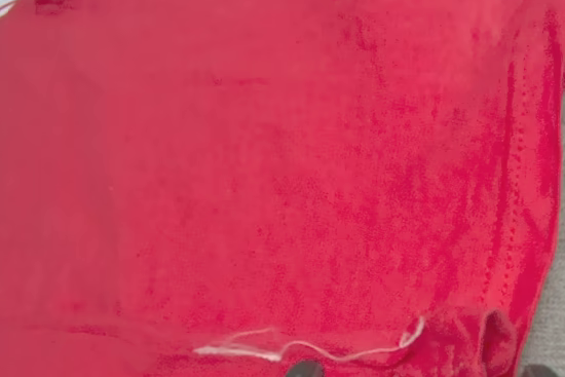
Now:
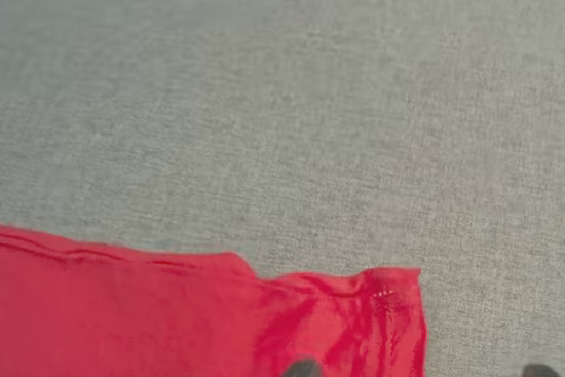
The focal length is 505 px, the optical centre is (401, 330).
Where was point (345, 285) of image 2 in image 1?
moved
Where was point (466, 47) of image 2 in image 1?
out of view
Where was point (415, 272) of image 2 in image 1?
moved
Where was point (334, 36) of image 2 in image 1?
out of view
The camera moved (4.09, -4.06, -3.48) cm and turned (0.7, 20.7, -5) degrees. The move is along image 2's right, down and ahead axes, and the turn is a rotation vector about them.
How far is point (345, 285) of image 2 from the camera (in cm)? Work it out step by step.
In image 1: it moved, so can't triangulate
Depth: about 18.1 cm
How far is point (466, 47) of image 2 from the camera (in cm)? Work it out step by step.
In image 1: out of view, so can't triangulate
Depth: about 23.1 cm
